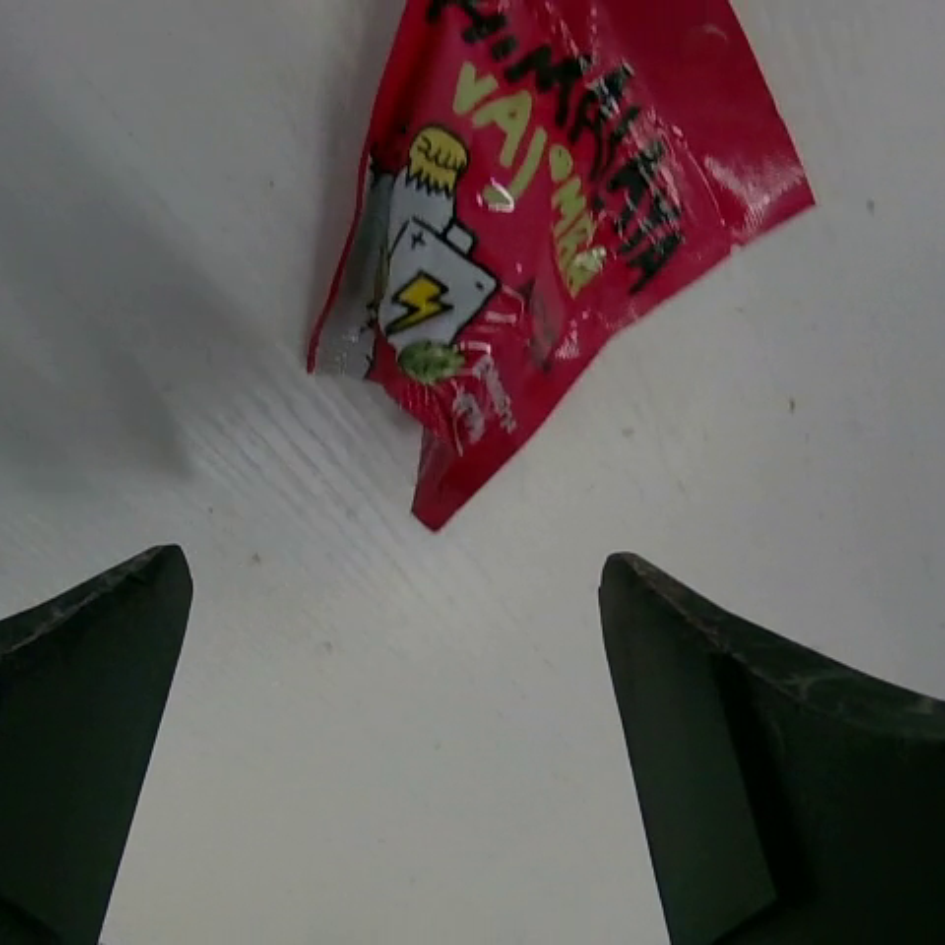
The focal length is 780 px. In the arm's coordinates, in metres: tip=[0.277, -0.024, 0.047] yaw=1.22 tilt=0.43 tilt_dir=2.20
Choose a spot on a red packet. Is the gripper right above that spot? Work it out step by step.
Red packet: pixel (571, 156)
Spot straight below the gripper: (359, 481)
Error right in the image ≈ 0.037 m
Error up in the image ≈ 0.071 m
Image right, in the arm's axes = (cos(yaw), sin(yaw)) = (cos(1.22), sin(1.22)) = (0.344, 0.939)
Image up, in the arm's axes = (-sin(yaw), cos(yaw)) = (-0.939, 0.344)
Move = error right · image right + error up · image up = 0.037 · (0.344, 0.939) + 0.071 · (-0.939, 0.344) = (-0.054, 0.059) m
New position = tip + move = (0.277, -0.024) + (-0.054, 0.059) = (0.223, 0.035) m
Length of the move = √((-0.054)² + 0.059²) = 0.080 m
Lined up (within 0.02 m)? 0.080 ≥ 0.02, so no
